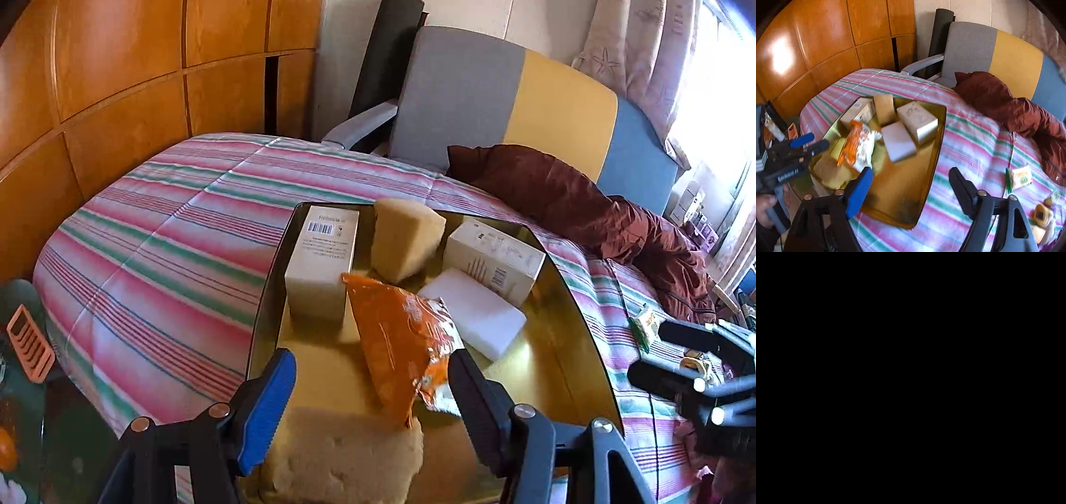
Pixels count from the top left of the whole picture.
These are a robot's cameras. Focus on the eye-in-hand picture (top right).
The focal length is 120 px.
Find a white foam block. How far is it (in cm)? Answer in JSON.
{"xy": [898, 142], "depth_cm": 25.4}
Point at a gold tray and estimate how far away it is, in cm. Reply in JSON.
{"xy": [902, 195], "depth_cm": 21.0}
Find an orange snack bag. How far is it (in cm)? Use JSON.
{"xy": [859, 148], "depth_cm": 21.5}
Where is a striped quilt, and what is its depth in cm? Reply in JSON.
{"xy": [969, 139], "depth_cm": 27.3}
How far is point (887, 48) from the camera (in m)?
0.88
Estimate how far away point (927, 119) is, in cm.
24.2
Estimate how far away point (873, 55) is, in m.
0.83
